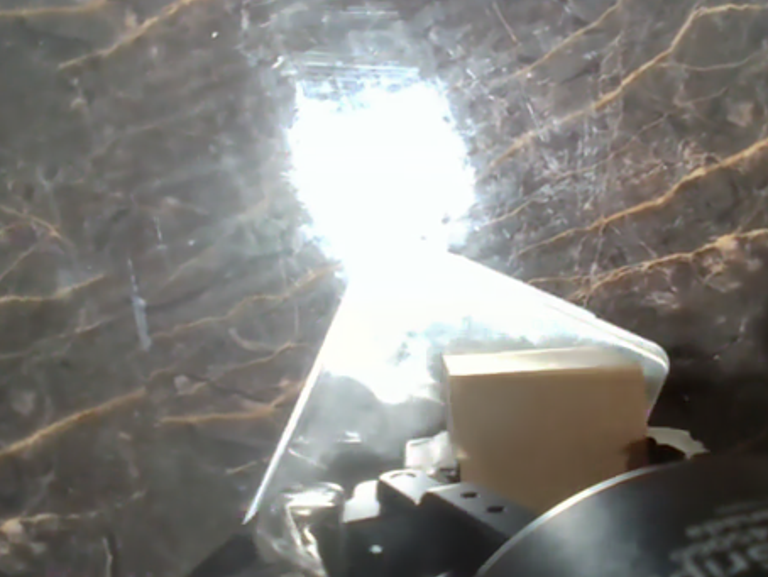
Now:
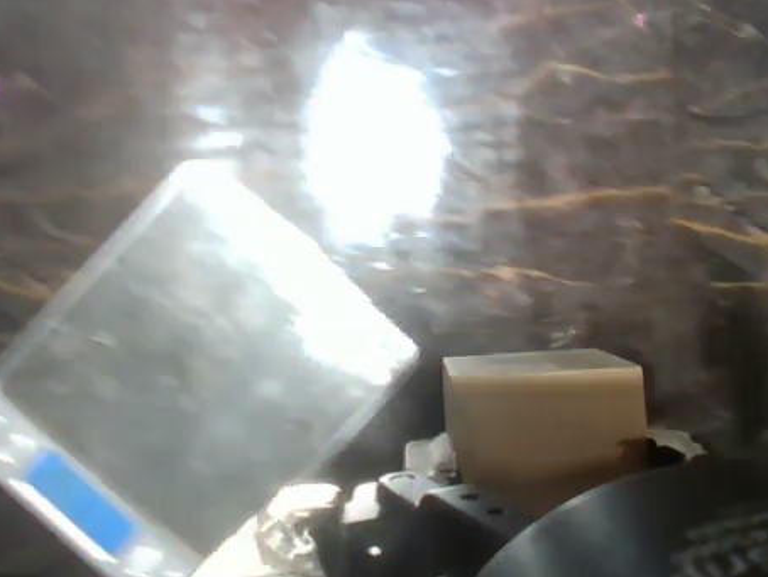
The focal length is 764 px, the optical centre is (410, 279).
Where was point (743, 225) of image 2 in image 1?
out of view
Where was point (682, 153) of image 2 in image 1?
out of view
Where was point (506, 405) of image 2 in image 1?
moved
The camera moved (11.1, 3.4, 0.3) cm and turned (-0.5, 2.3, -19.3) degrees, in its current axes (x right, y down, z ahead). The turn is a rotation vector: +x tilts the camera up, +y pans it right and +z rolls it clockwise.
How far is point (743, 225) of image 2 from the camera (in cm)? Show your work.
Same point in image 1: out of view, so can't triangulate
Depth ≈ 26.2 cm
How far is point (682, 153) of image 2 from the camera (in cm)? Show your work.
Same point in image 1: out of view, so can't triangulate
Depth ≈ 26.1 cm
